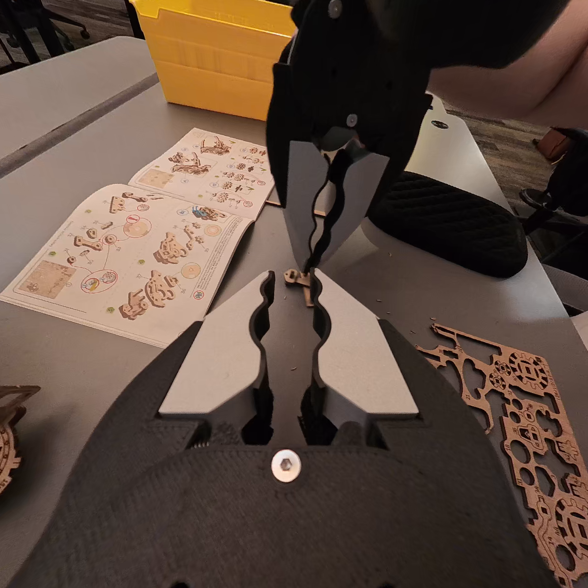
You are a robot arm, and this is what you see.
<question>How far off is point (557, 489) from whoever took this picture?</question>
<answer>It's about 15.4cm away.</answer>
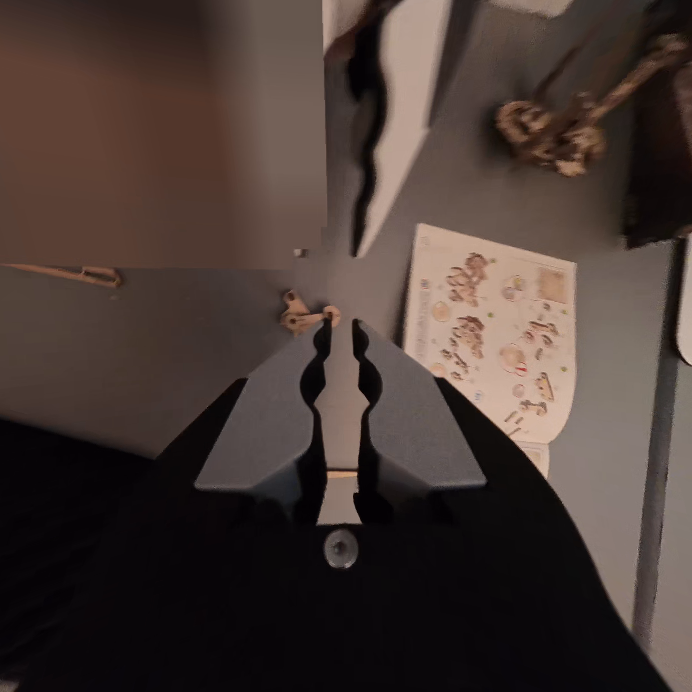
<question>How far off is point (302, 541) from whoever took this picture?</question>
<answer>It's about 5.1cm away.</answer>
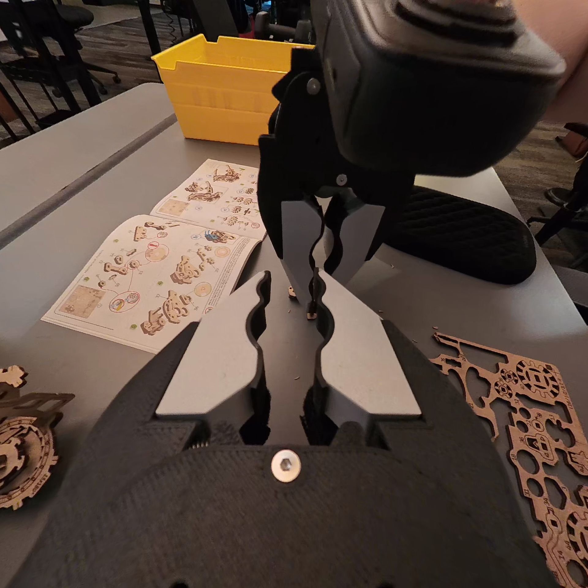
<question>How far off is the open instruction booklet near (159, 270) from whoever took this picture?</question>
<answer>It's about 23.0cm away.</answer>
